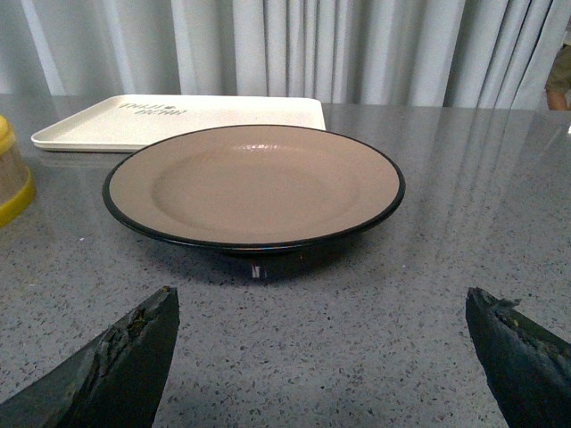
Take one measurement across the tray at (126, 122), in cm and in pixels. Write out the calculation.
Physical span: about 38.3 cm
Opposite edges: (55, 123), (324, 123)
Span in pixels = 324 - 55 = 269 px
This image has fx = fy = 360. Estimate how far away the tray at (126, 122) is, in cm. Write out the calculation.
Distance from the camera = focal length * physical span / span in pixels = 360 * 38.3 / 269 = 51.3 cm
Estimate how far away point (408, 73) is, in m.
0.667
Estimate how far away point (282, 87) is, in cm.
67.8
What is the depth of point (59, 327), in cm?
20.2
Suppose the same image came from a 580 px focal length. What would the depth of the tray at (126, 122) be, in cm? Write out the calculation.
Distance from the camera = focal length * physical span / span in pixels = 580 * 38.3 / 269 = 82.6 cm
